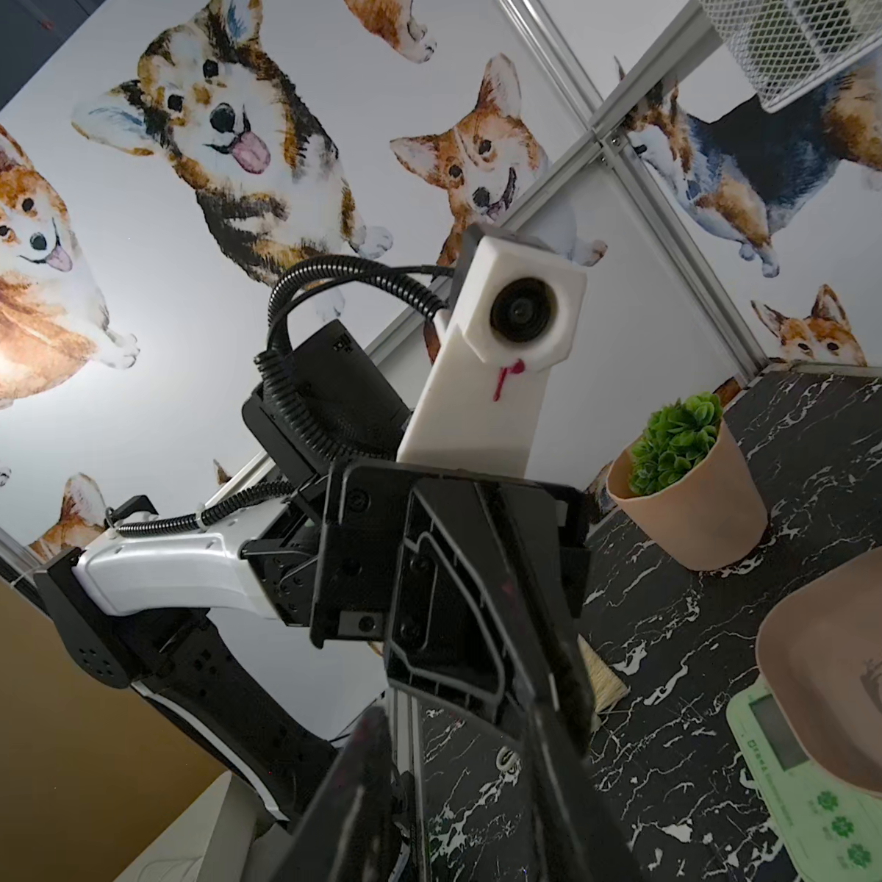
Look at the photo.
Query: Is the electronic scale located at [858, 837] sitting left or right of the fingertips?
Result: right
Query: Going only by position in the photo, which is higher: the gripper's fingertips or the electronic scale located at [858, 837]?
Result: the gripper's fingertips
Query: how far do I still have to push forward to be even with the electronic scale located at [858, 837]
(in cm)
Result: 10.0
